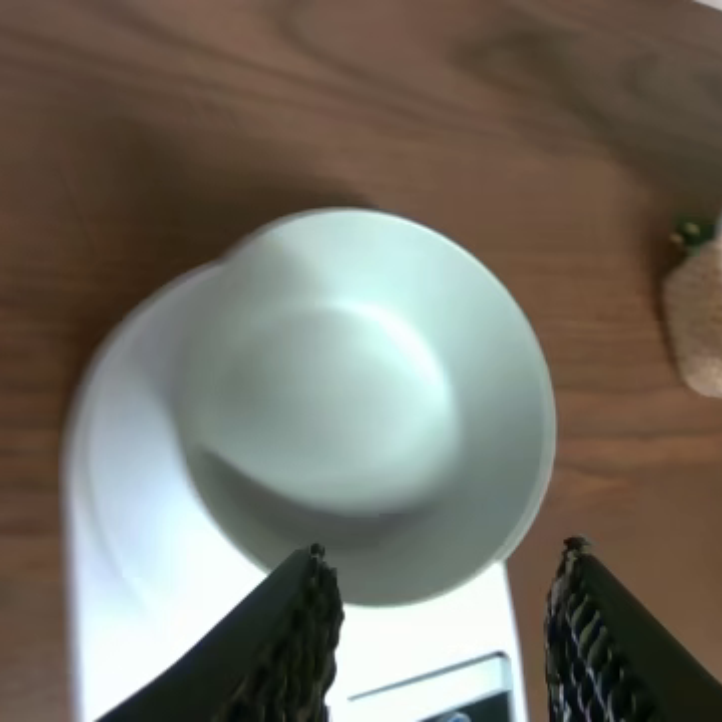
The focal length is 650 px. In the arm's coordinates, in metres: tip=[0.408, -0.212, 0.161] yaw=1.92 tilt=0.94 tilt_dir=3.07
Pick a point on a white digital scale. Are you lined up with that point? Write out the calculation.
White digital scale: pixel (159, 572)
Going straight down, the gripper lands at: (215, 601)
Gap right in the picture ~ -0.024 m
Gap up in the picture ~ 0.007 m
Picture right, in the arm's axes = (cos(yaw), sin(yaw)) = (cos(1.92), sin(1.92)) = (-0.342, 0.940)
Picture up, in the arm's axes = (-sin(yaw), cos(yaw)) = (-0.940, -0.342)
Move = gap right * picture right + gap up * picture up = -0.024 * (-0.342, 0.940) + 0.007 * (-0.940, -0.342) = (0.002, -0.025) m
Target = tip + move = (0.408, -0.212) + (0.002, -0.025) = (0.410, -0.237) m
Length of the move = sqrt(0.002**2 + (-0.025)**2) = 0.025 m
Lined up (within 0.02 m)? 0.025 >= 0.02, so no
